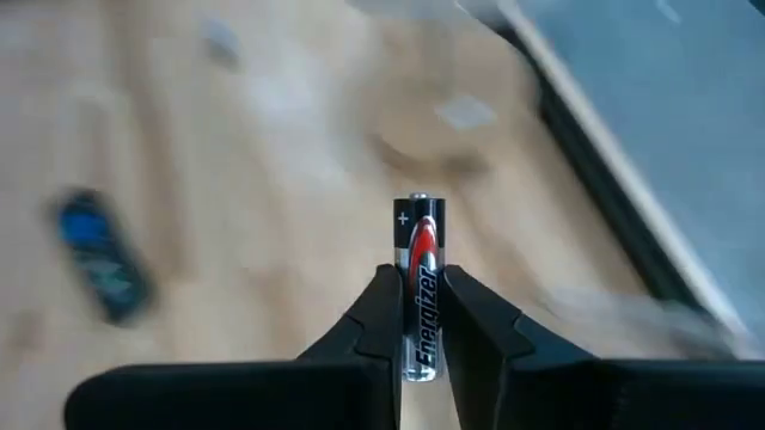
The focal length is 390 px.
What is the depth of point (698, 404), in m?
0.04
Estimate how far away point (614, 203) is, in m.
0.28
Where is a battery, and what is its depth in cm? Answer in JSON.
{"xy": [418, 210], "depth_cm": 9.9}
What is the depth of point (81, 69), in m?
0.41
